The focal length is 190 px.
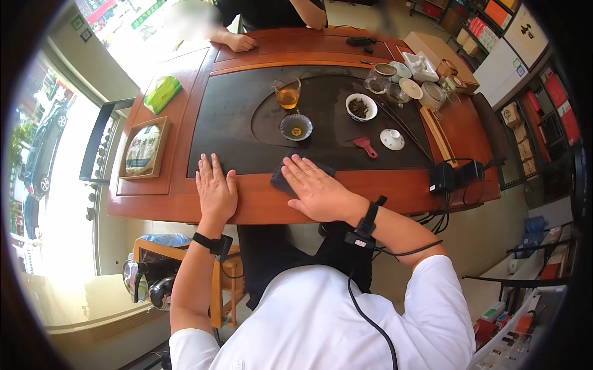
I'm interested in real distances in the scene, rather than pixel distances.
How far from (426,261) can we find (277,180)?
1.242 ft

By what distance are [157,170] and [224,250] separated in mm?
318

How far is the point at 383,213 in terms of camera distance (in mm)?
356

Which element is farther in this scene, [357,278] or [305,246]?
[305,246]

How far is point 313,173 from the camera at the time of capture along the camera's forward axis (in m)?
0.445

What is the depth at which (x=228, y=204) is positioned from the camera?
41.3cm

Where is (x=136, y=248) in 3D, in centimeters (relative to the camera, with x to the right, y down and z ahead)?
(-66.0, 26.2, 53.8)

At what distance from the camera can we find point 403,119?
0.524 metres

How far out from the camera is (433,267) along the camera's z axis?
0.253 meters

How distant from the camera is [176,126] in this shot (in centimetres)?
52.9

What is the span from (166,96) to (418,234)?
2.851 ft

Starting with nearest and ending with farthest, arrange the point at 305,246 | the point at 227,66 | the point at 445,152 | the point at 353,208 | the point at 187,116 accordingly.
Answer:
the point at 353,208 < the point at 445,152 < the point at 187,116 < the point at 227,66 < the point at 305,246

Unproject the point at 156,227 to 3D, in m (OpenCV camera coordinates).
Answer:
(-1.043, 0.321, 1.099)

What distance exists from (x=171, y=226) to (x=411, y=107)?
154.7 cm

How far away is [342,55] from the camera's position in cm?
61.1

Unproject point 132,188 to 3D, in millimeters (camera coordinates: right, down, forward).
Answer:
(-554, 13, 459)

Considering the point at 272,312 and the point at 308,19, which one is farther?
the point at 308,19

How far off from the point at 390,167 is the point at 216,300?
2.241 feet

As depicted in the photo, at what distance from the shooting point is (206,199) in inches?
16.47

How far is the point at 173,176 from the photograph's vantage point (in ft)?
1.568

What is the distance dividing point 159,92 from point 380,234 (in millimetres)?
825

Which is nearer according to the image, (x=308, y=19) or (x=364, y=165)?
(x=364, y=165)

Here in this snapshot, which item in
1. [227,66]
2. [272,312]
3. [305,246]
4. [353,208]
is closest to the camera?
[272,312]
